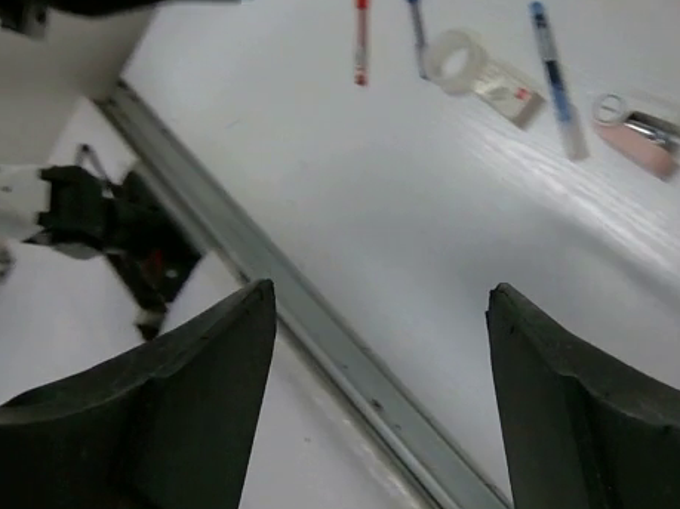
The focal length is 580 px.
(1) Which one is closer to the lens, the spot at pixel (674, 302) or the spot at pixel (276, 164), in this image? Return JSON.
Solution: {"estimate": "spot at pixel (674, 302)"}
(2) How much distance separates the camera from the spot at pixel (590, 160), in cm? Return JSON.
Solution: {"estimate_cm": 41.6}
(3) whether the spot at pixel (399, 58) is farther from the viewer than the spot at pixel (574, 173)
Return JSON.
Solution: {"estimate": true}
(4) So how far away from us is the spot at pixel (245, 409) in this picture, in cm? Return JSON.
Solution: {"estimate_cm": 12.8}
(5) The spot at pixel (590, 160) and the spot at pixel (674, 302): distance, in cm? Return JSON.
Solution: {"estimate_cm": 11.9}
